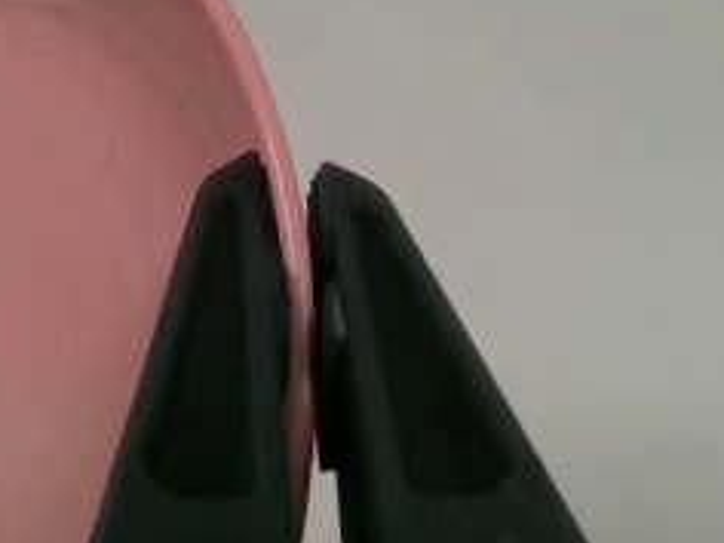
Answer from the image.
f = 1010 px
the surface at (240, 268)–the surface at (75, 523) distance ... 0.059 m.
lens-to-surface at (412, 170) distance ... 0.462 m.
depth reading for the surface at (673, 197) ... 0.428 m.
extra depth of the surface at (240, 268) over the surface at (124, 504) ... 0.025 m.
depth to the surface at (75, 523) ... 0.137 m.
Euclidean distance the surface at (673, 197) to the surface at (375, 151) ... 0.130 m.
